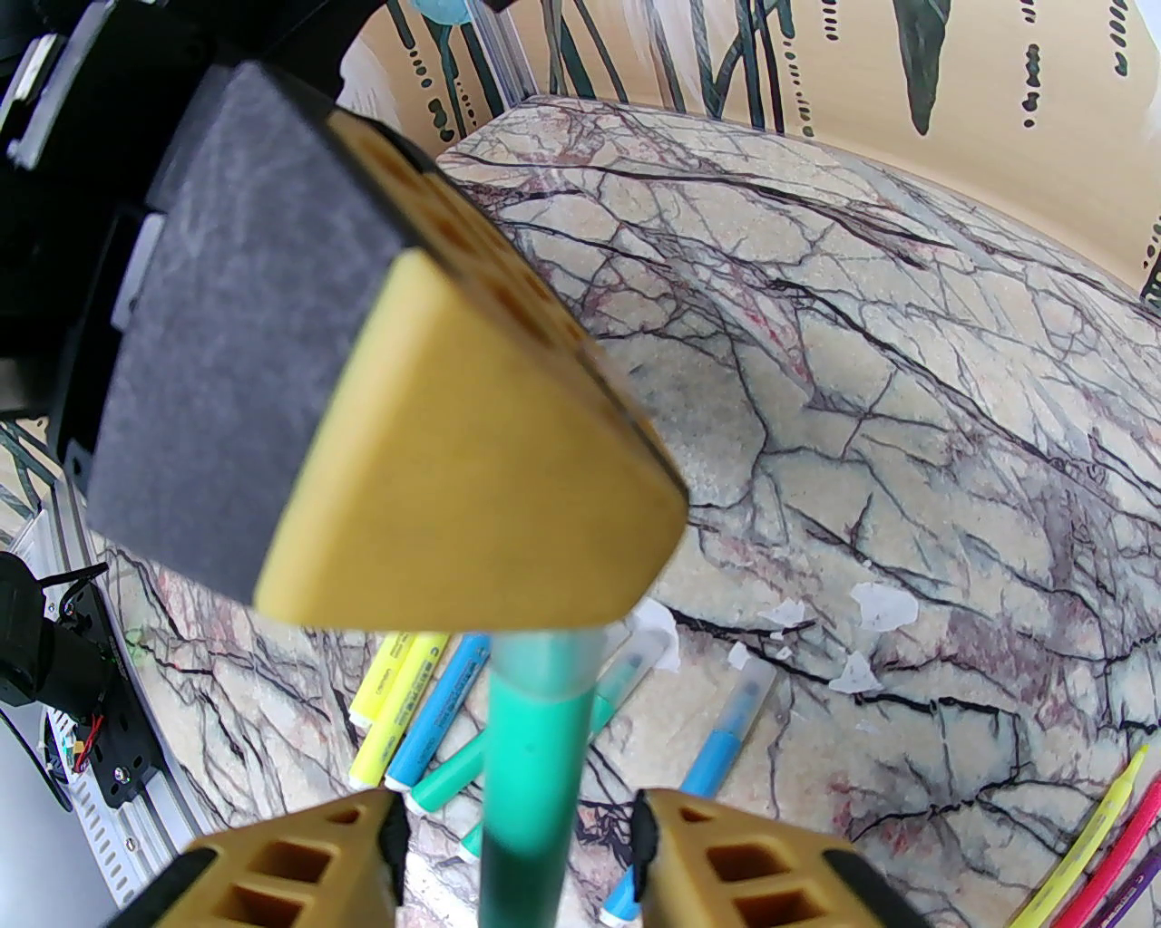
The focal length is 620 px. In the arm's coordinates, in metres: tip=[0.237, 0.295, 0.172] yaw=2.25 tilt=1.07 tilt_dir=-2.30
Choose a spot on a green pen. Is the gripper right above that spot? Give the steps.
Green pen: pixel (531, 771)
Spot straight below the gripper: (536, 772)
Error right in the image ≈ 0.004 m
Error up in the image ≈ 0.000 m
Image right, in the arm's axes = (cos(yaw), sin(yaw)) = (cos(2.25), sin(2.25)) = (-0.628, 0.778)
Image up, in the arm's axes = (-sin(yaw), cos(yaw)) = (-0.778, -0.628)
Move = error right · image right + error up · image up = 0.004 · (-0.628, 0.778) + 0.000 · (-0.778, -0.628) = (-0.003, 0.003) m
Target = tip + move = (0.237, 0.295) + (-0.003, 0.003) = (0.234, 0.298) m
Length of the move = √((-0.003)² + 0.003²) = 0.004 m
Lined up (within 0.02 m)? 0.004 < 0.02, so yes
